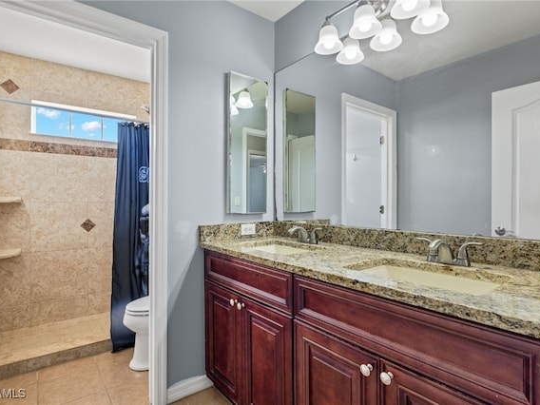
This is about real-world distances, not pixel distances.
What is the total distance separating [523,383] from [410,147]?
1136mm

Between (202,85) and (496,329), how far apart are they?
1878mm

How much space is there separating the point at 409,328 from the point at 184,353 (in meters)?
1.47

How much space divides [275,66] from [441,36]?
1.18 metres

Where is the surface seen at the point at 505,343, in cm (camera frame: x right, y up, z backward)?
(54, -33, -72)

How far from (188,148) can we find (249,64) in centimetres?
80

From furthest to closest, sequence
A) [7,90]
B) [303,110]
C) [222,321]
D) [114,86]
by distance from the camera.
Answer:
1. [114,86]
2. [7,90]
3. [303,110]
4. [222,321]

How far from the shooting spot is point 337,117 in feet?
6.50

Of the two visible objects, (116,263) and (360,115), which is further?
(116,263)

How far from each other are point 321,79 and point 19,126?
266cm

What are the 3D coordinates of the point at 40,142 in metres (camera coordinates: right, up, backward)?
(-2.12, 0.56, -2.79)

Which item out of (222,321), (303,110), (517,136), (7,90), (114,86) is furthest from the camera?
(114,86)

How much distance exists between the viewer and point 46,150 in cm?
281

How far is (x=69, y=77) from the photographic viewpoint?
2881mm

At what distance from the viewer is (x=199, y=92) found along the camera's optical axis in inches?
76.3

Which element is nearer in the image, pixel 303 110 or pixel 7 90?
pixel 303 110

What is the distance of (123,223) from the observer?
259cm

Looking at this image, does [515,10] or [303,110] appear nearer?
[515,10]

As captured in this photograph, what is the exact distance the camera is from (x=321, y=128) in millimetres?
2097

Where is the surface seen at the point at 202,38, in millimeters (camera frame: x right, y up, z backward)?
(-431, 1052, -1957)

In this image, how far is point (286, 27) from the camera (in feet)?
7.31

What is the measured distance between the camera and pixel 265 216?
7.45 feet

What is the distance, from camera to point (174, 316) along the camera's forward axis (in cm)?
185
